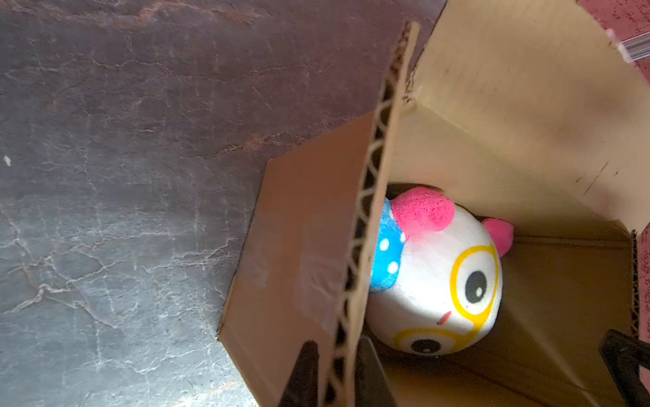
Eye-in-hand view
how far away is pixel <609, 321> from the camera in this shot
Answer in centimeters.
19.9 cm
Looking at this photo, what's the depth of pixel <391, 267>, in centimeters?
21.2 cm
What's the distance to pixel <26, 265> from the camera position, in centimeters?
19.1 cm
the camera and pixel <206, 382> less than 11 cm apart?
no
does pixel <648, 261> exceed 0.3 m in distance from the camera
yes
